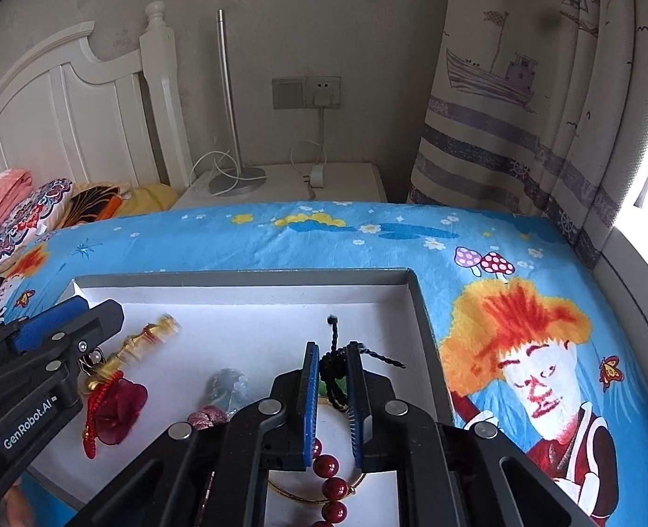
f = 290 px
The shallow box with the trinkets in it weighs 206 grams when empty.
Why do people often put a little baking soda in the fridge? It helps absorb unpleasant smells.
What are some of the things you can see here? Bed, pillows, curtain, nightstand, box of trinkets, gripper
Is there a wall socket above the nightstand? Yes
Is it the case that the spot at pixel (349, 73) is closer to the camera than the spot at pixel (444, 71)? no
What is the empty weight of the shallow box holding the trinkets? 206 grams
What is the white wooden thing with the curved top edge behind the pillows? A headboard
closer to camera: the point at (228, 385) or the grey-rimmed white tray at (235, 279)? The nearer one is the point at (228, 385).
